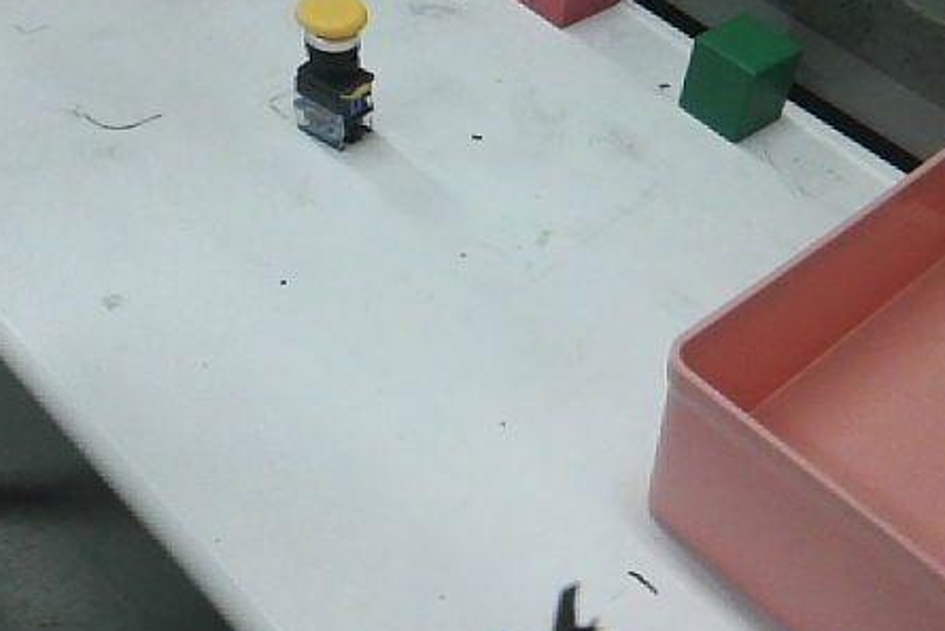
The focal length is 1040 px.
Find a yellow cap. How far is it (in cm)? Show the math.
Pixel: (334, 15)
Opposite edges: (296, 14), (366, 14)
Size in pixels = 366 − 296 = 70 px
True size ≈ 3.6 cm
Distance = focal length × true size ÷ size in pixels = 1040 × 3.6 ÷ 70 = 53.5 cm
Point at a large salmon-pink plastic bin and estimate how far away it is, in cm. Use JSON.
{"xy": [939, 440], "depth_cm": 51.1}
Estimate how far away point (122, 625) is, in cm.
118.4
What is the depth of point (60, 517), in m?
1.262
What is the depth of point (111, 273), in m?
0.519
